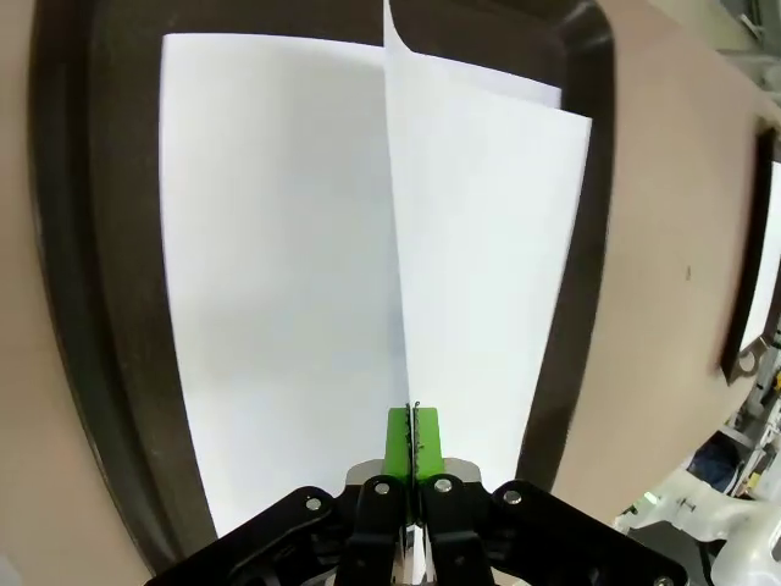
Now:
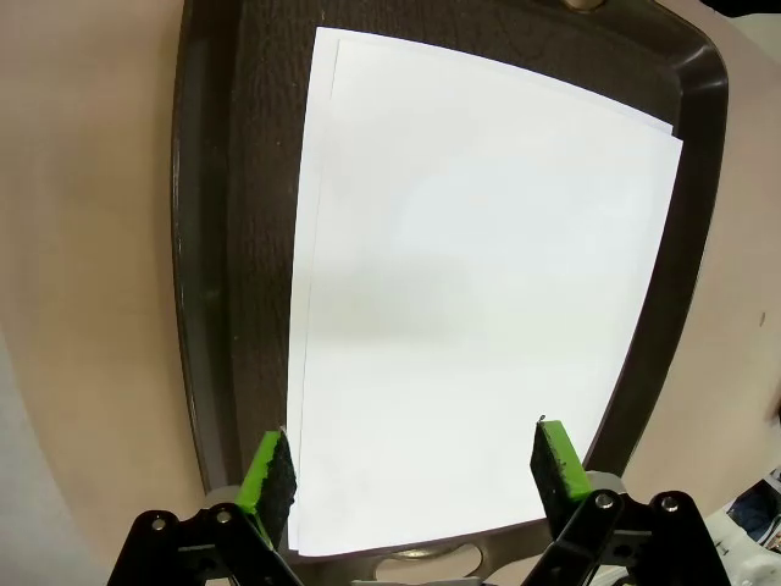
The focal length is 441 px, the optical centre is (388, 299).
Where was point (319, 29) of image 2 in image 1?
[166, 37]
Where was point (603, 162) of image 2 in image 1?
[488, 135]
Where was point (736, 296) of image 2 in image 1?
[655, 254]
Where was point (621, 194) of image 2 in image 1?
[513, 166]
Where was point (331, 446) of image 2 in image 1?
[248, 479]
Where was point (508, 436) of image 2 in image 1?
hidden
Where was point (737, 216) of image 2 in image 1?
[644, 174]
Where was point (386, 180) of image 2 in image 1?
[252, 184]
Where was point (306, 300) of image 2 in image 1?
[188, 327]
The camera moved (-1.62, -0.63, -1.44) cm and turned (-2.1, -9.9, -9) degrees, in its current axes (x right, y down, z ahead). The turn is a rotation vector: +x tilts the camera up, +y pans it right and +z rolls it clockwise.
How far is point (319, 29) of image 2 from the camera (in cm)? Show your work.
Same point in image 1: (166, 37)
Lens distortion: too large to triangulate
Depth ≈ 15.5 cm
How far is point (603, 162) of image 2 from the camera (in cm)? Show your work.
Same point in image 1: (488, 135)
Lens distortion: too large to triangulate
Depth ≈ 21.2 cm
